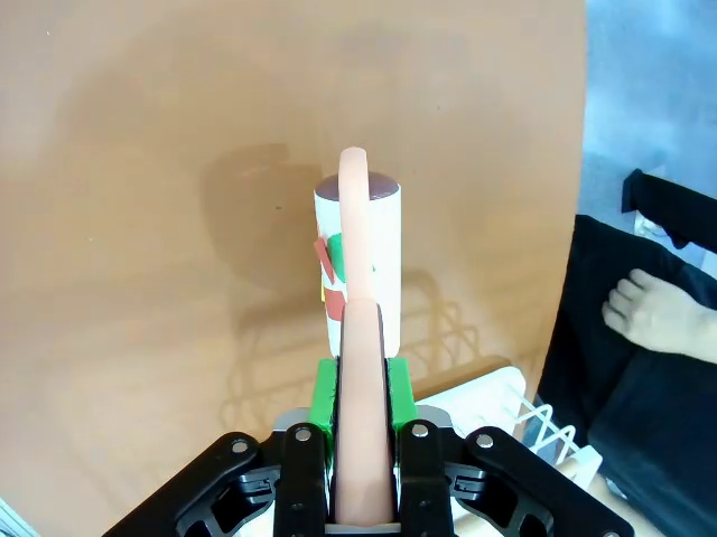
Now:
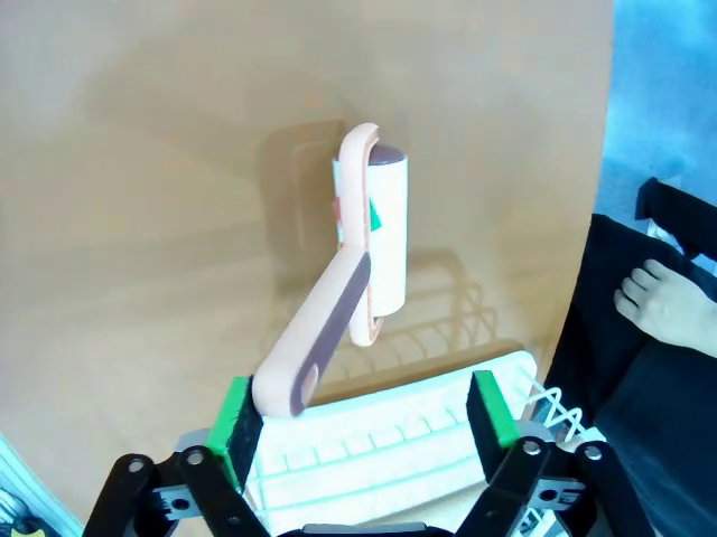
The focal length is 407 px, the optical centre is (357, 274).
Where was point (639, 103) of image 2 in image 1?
[618, 96]
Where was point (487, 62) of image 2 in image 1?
[452, 65]
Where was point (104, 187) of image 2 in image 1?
[52, 228]
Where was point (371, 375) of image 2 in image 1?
hidden
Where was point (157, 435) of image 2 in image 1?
[134, 474]
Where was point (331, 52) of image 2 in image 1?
[277, 66]
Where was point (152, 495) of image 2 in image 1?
on the gripper
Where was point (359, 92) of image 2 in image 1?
[310, 108]
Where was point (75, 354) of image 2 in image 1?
[43, 397]
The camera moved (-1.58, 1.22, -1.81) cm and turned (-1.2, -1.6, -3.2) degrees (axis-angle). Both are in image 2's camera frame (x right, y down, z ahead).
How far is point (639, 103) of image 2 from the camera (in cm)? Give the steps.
Same point in image 1: (618, 96)
Lens distortion: too large to triangulate
Depth by eye ≈ 125.6 cm
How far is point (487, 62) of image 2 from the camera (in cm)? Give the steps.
Same point in image 1: (452, 65)
Lens distortion: too large to triangulate
Depth by eye ≈ 24.1 cm
